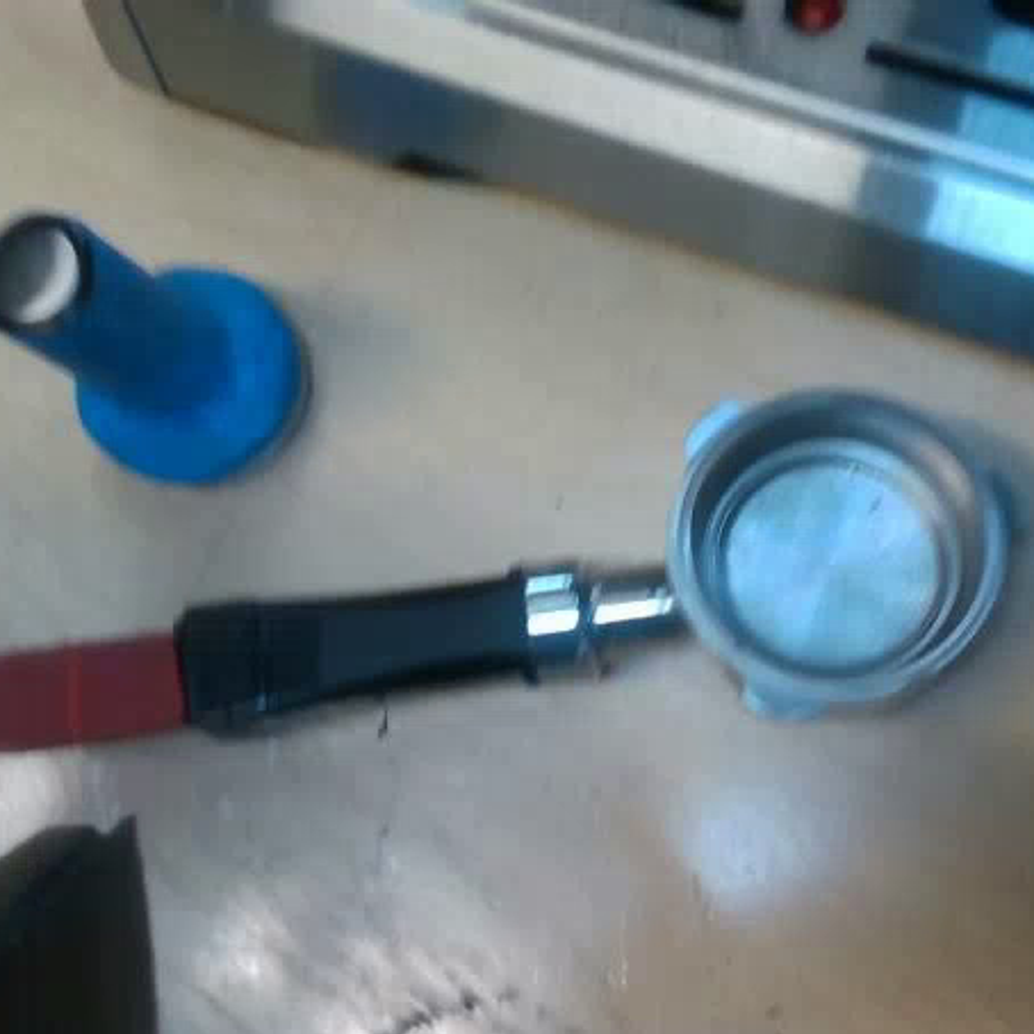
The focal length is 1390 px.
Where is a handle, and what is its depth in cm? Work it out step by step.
Position in the image: (256, 659)
Opposite edges: (182, 673), (526, 636)
Size in the image = √((526 - 182)² + (673 - 636)²) = 346 px
True size ≈ 6.8 cm
Depth = focal length · true size / size in the image = 1390 · 6.8 / 346 = 27.3 cm
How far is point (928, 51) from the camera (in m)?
0.247
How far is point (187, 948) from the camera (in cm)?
29.4
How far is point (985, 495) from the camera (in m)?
0.249
